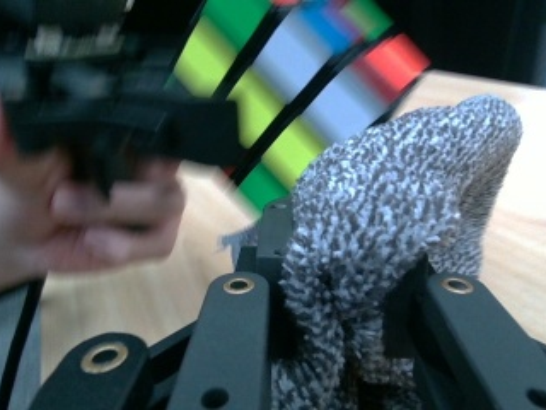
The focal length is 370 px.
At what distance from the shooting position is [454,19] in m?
1.221

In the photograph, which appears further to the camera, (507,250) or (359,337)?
(507,250)

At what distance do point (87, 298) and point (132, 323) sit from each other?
61 millimetres

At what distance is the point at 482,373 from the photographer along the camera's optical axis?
4.9 centimetres

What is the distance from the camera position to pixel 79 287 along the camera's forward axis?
0.320 metres

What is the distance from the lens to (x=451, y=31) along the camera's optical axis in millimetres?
1248

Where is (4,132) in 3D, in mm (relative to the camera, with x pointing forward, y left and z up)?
(136, 95, 26)

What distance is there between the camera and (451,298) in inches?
2.58

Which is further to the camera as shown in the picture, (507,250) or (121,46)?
(507,250)

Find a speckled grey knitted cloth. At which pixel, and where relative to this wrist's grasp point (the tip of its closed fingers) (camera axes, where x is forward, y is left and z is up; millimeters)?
(396, 212), offset (-41, -8, 5)

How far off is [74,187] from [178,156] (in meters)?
0.094

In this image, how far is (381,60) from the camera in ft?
0.313

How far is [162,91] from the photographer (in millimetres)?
108

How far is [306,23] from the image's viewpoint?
0.090 metres

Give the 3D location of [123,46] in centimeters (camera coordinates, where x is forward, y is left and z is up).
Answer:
(17.5, 6.9, 7.3)

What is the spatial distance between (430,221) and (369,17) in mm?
62

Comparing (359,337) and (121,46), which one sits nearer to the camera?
(359,337)

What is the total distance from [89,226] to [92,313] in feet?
0.414
